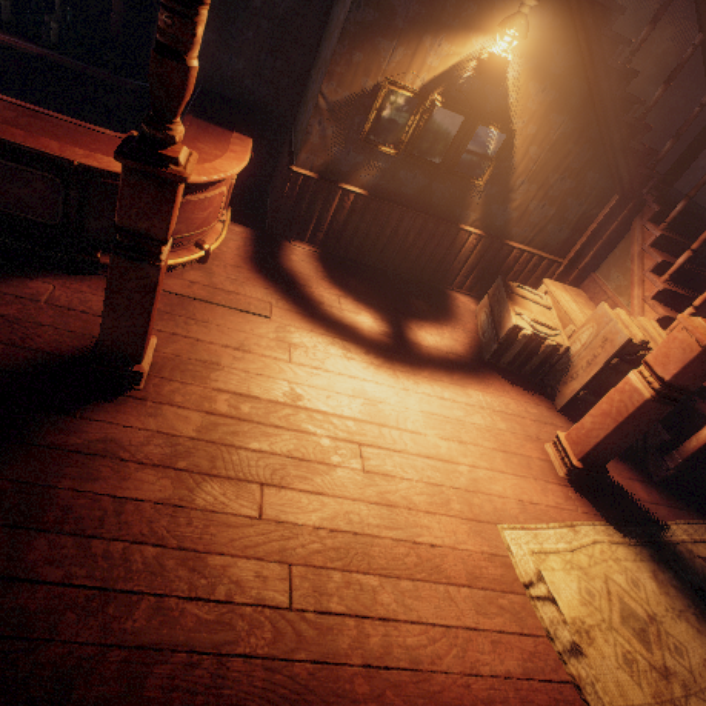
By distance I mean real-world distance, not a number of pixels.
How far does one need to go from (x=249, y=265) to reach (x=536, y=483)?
11.1 ft

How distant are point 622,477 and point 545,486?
1081 mm

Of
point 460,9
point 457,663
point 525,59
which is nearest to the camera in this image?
point 457,663

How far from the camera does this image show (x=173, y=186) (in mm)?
2464

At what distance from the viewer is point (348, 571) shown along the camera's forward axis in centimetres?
308

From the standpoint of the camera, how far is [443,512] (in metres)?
3.74

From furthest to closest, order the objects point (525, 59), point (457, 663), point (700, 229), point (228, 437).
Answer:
point (700, 229) > point (525, 59) > point (228, 437) > point (457, 663)

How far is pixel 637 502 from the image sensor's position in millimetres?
4807

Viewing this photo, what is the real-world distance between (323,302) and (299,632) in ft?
10.3

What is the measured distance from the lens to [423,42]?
15.0ft

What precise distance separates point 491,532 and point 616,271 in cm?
403

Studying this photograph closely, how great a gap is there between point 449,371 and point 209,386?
2.53 metres

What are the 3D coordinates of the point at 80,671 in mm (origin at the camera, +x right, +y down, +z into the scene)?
(-1215, 1408, 2183)

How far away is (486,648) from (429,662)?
0.42 metres

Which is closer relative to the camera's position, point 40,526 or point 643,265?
point 40,526

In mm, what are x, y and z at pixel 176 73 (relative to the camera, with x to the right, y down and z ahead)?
(-825, -1302, 2151)

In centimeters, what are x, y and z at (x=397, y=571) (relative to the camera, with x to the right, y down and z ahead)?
(27, 137, 323)

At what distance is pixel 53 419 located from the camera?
9.66ft

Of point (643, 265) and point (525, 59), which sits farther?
point (643, 265)

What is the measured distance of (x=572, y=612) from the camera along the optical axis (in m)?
3.54

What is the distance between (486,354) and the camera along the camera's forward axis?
5500 millimetres

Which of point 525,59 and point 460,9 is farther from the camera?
point 525,59

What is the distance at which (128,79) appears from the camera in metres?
4.95
